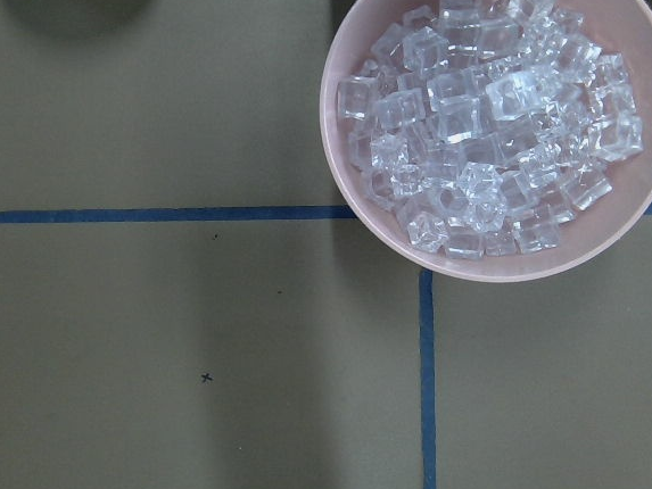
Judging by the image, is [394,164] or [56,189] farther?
[56,189]

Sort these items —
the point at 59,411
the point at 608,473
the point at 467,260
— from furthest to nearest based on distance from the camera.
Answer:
the point at 59,411
the point at 608,473
the point at 467,260

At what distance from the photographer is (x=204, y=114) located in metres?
0.407

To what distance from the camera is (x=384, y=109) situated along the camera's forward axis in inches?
13.37

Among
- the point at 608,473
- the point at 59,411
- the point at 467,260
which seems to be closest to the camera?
the point at 467,260

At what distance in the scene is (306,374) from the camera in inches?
15.65

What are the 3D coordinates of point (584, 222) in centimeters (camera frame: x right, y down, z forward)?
(16.1, -1.4, 32.8)

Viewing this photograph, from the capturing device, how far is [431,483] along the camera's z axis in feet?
1.279

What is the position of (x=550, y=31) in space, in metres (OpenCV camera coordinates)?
(0.140, -0.133, 0.326)

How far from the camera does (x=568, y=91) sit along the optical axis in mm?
329

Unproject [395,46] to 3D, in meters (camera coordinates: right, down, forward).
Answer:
(0.045, -0.129, 0.339)

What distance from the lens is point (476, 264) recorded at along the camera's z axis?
324 millimetres

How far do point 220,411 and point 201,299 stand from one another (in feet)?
0.281

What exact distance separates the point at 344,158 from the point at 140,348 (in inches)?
8.62

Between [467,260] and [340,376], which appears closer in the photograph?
[467,260]

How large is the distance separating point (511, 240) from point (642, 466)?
0.661 feet

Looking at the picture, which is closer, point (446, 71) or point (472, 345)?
point (446, 71)

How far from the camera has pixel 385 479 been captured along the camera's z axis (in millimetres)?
392

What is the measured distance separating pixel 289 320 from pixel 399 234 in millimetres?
119

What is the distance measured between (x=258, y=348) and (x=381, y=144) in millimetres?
178

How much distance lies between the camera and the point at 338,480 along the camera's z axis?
0.394 metres

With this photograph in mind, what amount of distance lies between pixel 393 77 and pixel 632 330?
0.251 meters

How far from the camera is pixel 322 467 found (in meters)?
0.395
